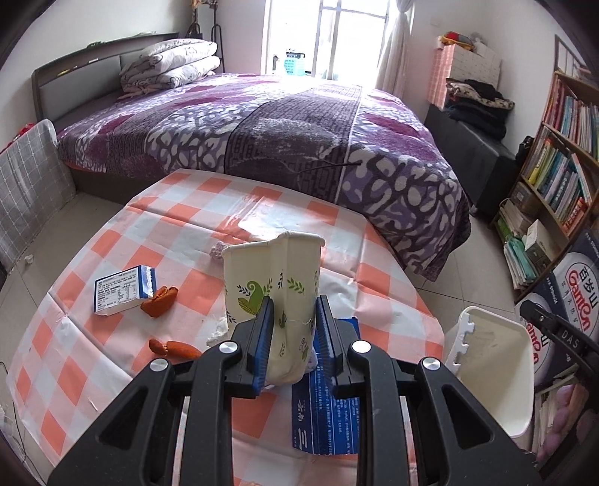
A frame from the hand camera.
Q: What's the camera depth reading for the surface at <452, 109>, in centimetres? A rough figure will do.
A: It's about 113 centimeters away.
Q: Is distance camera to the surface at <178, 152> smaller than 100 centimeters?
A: yes
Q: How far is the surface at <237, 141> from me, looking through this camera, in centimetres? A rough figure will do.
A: Depth: 46 centimeters.
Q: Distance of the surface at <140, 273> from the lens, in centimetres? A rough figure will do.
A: Maybe 27 centimeters.
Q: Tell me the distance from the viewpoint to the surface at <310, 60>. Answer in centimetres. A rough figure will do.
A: It's about 181 centimeters away.
